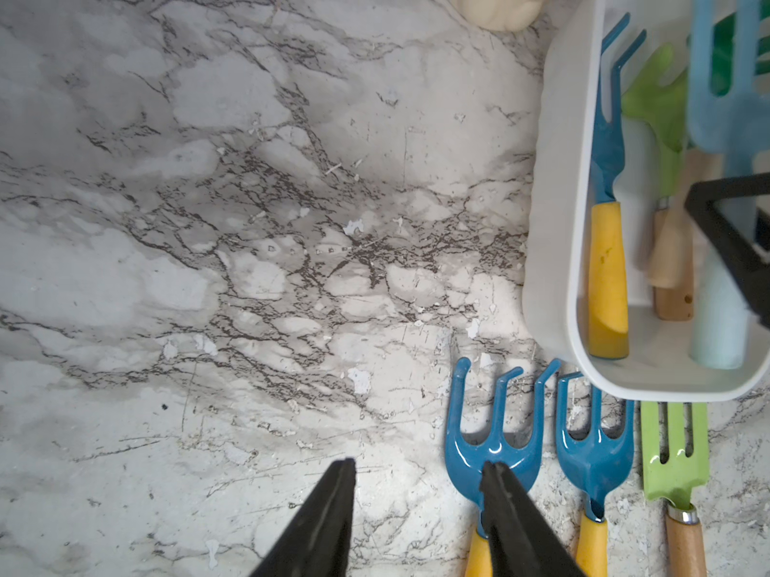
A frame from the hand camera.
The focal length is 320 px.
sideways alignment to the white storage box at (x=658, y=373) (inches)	right by 6.2
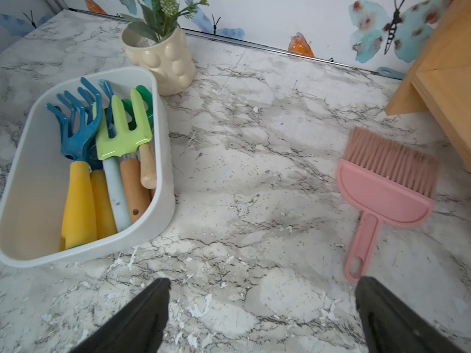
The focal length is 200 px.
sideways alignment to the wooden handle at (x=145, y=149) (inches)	left by 5.5
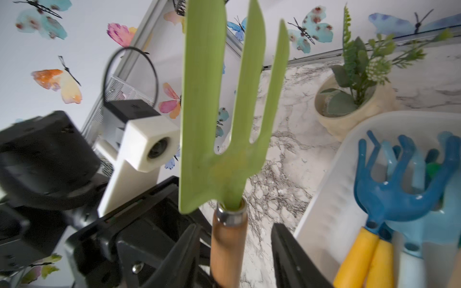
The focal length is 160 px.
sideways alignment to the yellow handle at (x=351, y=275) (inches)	right by 5.4
